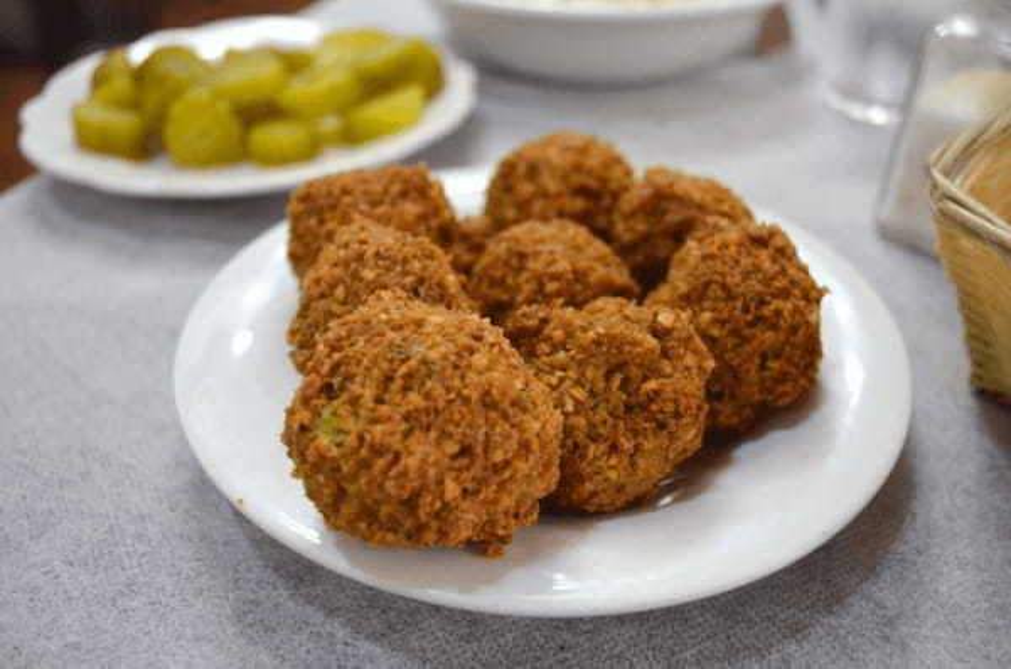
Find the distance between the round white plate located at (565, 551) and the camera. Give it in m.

~0.333 m

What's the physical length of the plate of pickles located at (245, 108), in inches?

~6.4 in

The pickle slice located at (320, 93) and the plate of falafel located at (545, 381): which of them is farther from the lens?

the pickle slice

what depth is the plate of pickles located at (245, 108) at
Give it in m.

~0.506 m

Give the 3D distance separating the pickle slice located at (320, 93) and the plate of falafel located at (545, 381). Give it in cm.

~19.8 cm

